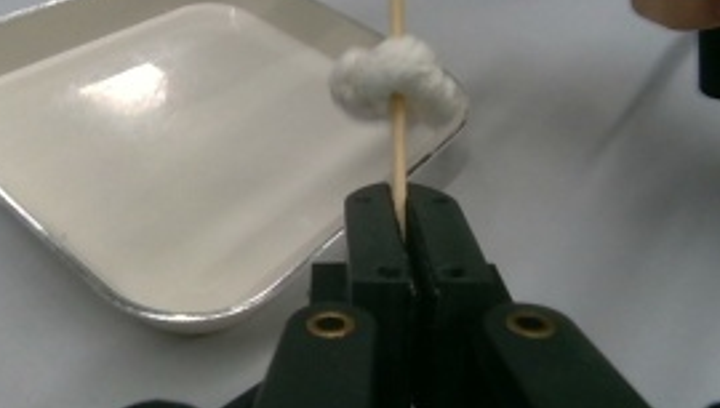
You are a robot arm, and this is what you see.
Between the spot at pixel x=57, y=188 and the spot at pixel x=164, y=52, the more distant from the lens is the spot at pixel x=164, y=52.
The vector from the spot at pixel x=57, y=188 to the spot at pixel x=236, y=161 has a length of 6 cm.
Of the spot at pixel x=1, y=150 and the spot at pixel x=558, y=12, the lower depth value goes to the spot at pixel x=1, y=150.
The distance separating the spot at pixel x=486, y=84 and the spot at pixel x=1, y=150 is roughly 19 cm.
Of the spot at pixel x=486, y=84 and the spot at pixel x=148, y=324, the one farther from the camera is the spot at pixel x=486, y=84.
